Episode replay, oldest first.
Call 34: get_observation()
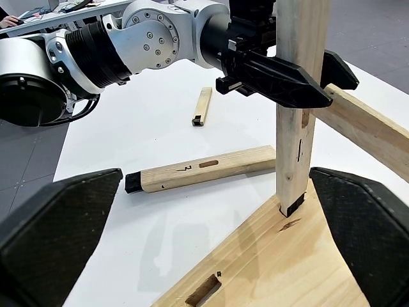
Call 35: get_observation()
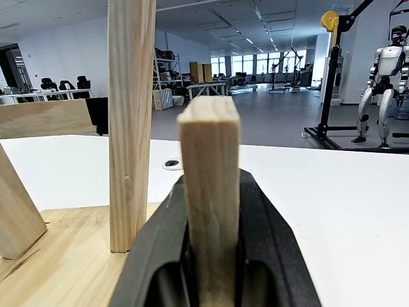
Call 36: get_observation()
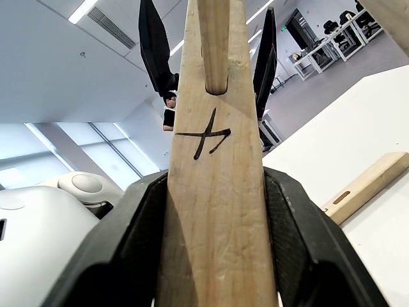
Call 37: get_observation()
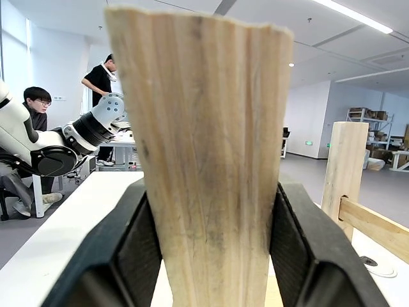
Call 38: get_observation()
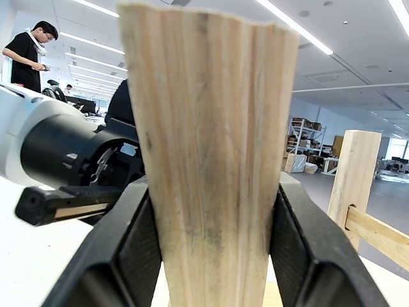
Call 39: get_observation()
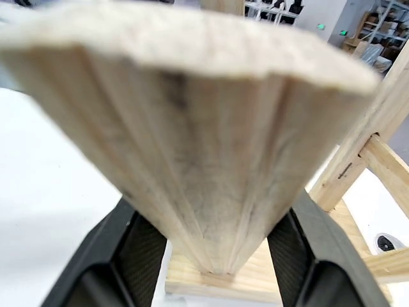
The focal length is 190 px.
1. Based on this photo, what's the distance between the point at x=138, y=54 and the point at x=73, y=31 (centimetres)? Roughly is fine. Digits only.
1
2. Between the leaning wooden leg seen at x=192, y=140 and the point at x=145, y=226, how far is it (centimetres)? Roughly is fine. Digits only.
4
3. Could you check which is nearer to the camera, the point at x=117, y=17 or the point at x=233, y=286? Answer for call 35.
point at x=233, y=286
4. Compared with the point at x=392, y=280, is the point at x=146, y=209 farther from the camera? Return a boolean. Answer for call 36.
False
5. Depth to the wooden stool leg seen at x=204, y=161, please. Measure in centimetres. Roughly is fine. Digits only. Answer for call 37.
6
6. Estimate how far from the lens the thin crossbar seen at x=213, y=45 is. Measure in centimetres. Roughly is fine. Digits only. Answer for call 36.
8
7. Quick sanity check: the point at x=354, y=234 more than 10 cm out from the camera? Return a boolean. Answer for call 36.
True
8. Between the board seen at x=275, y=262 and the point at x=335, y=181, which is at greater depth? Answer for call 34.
board seen at x=275, y=262
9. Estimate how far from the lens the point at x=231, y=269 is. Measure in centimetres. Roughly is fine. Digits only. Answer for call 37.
8
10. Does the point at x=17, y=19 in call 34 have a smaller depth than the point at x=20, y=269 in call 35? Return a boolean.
False
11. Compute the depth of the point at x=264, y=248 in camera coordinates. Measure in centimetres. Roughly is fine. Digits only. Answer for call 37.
8
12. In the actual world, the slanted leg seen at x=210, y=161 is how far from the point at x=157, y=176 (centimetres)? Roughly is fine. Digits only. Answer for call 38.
2
